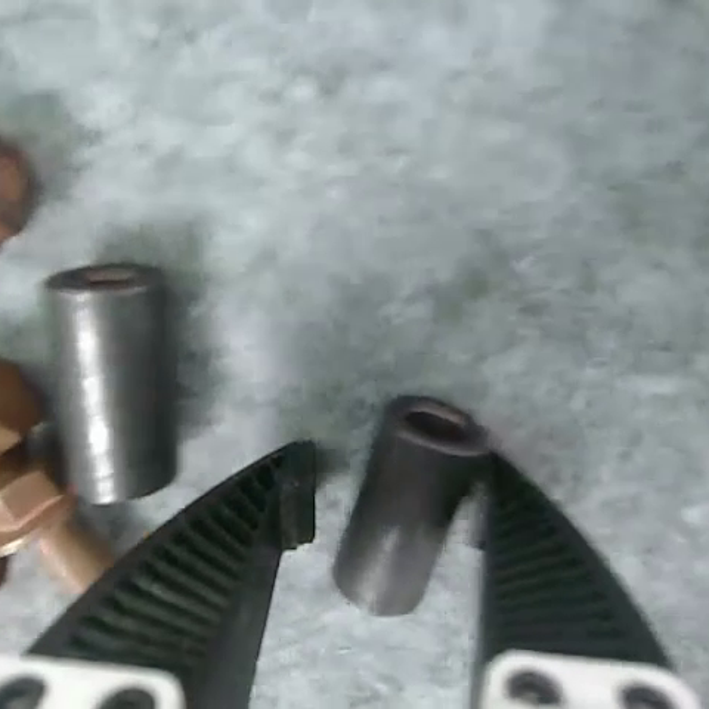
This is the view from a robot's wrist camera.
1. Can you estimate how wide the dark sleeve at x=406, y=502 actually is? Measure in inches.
around 0.6 in
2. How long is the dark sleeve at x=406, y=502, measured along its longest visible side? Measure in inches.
around 1.5 in
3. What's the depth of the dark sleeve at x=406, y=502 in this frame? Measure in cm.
around 10.8 cm
